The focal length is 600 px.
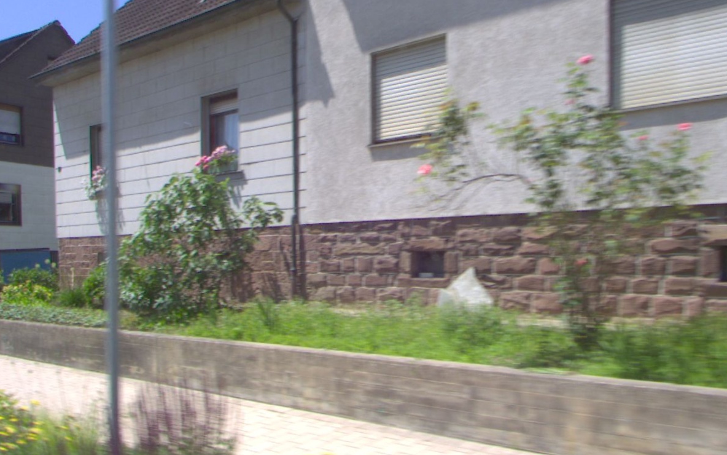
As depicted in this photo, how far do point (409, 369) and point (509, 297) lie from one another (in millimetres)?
2773

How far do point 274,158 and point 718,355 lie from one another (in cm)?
746

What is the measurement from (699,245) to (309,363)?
4153 millimetres

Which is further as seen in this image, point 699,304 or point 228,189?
point 228,189

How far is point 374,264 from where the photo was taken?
8.78m

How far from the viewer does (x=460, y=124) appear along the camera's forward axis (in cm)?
504

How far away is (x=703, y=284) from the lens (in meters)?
6.08

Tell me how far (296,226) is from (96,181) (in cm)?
593

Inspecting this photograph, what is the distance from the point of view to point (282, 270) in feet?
32.6

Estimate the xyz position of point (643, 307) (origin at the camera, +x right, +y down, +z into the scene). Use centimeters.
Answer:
(306, 84, 644)

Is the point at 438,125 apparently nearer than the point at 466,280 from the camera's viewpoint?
Yes

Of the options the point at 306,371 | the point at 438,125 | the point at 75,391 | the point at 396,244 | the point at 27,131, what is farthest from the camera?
the point at 27,131

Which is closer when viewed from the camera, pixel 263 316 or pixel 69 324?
pixel 263 316

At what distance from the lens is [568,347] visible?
515cm

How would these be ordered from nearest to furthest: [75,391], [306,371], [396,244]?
[306,371]
[75,391]
[396,244]

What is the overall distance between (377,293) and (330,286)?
920 mm

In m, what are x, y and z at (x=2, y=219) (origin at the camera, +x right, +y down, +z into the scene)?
(-13.24, -0.25, 22.63)

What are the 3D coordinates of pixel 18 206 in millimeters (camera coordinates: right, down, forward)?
(-12872, -711, 23016)

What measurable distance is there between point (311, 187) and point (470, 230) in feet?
9.47

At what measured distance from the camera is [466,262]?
7.83 metres

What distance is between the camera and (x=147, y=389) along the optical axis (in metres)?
7.03

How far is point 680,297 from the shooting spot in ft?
20.5

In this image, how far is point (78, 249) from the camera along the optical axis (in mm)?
14214
